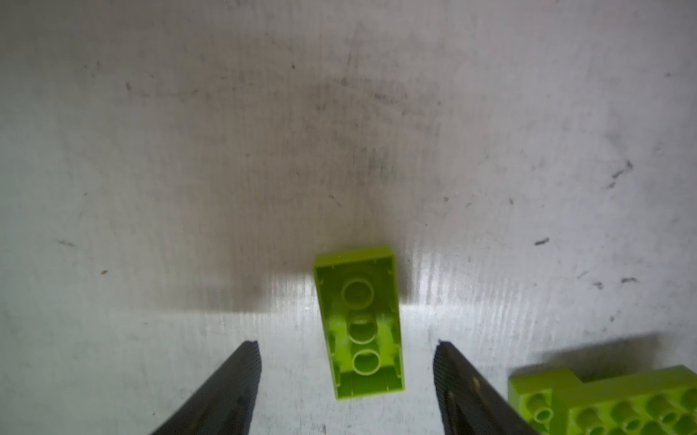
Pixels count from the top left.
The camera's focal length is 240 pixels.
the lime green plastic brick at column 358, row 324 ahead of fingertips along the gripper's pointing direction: 1 centimetre.
